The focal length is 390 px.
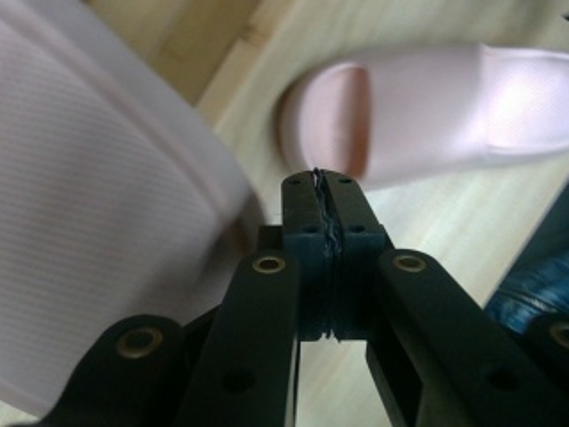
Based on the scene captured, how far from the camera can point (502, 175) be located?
1.084 feet

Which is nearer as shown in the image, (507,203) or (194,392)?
(194,392)

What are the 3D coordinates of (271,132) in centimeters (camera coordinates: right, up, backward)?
(-1.1, 6.5, -31.1)

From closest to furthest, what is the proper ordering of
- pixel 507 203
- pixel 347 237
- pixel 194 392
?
pixel 194 392 → pixel 347 237 → pixel 507 203

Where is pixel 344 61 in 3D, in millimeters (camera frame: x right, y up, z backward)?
(43, 111, -280)

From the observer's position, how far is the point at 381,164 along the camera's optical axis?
271 mm

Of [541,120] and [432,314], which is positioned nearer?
[432,314]

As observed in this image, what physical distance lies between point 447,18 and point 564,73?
0.101 meters

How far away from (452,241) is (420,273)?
0.924 feet

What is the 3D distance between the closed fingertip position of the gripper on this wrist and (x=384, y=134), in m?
0.175

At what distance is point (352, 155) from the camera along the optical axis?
28.4 centimetres

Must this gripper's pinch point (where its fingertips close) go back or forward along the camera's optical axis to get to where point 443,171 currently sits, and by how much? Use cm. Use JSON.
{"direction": "forward", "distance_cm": 17.5}

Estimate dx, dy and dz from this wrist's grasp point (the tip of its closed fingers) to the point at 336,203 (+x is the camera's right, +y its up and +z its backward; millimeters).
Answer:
(8, -2, 0)

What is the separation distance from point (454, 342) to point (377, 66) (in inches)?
9.72

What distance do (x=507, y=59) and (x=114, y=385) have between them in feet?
1.125

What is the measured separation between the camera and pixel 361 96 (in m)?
0.273

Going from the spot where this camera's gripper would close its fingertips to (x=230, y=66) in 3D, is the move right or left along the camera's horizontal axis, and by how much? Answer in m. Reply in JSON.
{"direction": "left", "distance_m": 0.049}

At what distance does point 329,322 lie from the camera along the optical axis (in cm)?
9.4

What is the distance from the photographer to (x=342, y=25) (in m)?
0.308

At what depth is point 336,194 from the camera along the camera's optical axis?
11.9 centimetres

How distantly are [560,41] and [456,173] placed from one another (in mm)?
145

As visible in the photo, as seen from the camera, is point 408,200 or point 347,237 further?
point 408,200

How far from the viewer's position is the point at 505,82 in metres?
0.296

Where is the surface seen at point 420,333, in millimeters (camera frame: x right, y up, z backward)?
(22, -19, -61)

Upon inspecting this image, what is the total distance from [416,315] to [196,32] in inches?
11.65

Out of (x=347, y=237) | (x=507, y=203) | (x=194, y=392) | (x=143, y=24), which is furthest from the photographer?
(x=507, y=203)

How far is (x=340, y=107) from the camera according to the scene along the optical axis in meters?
0.283
